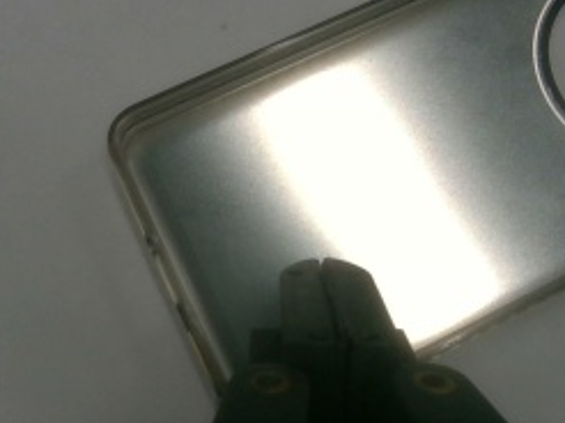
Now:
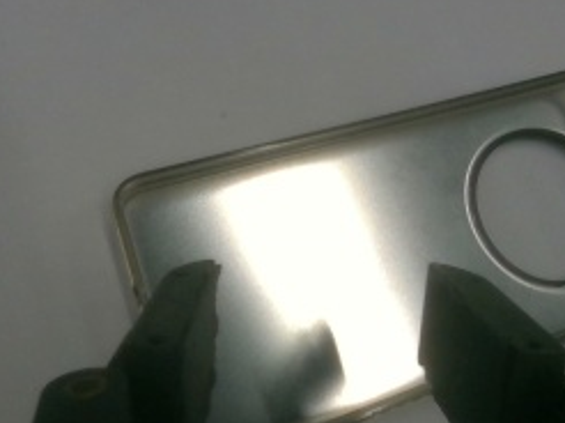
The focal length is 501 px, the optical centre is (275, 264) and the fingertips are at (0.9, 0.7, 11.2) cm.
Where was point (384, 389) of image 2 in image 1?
[461, 317]
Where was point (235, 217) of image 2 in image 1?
[261, 137]
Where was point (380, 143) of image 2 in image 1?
[417, 21]
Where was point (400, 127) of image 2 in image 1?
out of view
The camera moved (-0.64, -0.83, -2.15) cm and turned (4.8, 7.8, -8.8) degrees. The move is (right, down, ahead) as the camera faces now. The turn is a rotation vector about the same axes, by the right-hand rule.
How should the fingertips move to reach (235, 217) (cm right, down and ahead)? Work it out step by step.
In image 1: (261, 137)
Lens distortion: small
Without the rotation = (261, 137) rotated by (-4.8, -7.8, 8.8) degrees = (210, 174)
Shift in y = 174 - 217 = -43 px
Pixels from centre = 174 - 264 = -90 px
Depth = (focal length × move down - pixels from centre × move ahead) / shift = (501 × (-0.83) - (-90) × (-2.15)) / (-43) = (-415.83 - 193.5) / (-43) = -609.33 / (-43) = 14.2 cm
Right of the camera = (x - centre x) × depth / focal length = (235 - 275) × 14.2 / 501 = -1.1 cm
Down from the camera = (y - centre y) × depth / focal length = (217 - 264) × 14.2 / 501 = -1.3 cm
From the fingertips = (right, down, depth) - fingertips = (-1.1, -1.3, 14.2) - (0.9, 0.7, 11.2) = (-2.0, -2.0, 3.0) cm
Between the fingers? no
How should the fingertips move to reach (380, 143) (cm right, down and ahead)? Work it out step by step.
In image 1: (417, 21)
Lens distortion: small
Without the rotation = (417, 21) rotated by (-4.8, -7.8, 8.8) degrees = (372, 95)
Shift in y = 95 - 143 = -48 px
Pixels from centre = 95 - 264 = -169 px
Depth = (focal length × move down - pixels from centre × move ahead) / shift = (501 × (-0.83) - (-169) × (-2.15)) / (-48) = (-415.83 - 363.35) / (-48) = -779.18 / (-48) = 16.2 cm
Right of the camera = (x - centre x) × depth / focal length = (380 - 275) × 16.2 / 501 = 3.4 cm
Down from the camera = (y - centre y) × depth / focal length = (143 - 264) × 16.2 / 501 = -3.9 cm
From the fingertips = (right, down, depth) - fingertips = (3.4, -3.9, 16.2) - (0.9, 0.7, 11.2) = (2.5, -4.6, 5.0) cm
Between the fingers? no
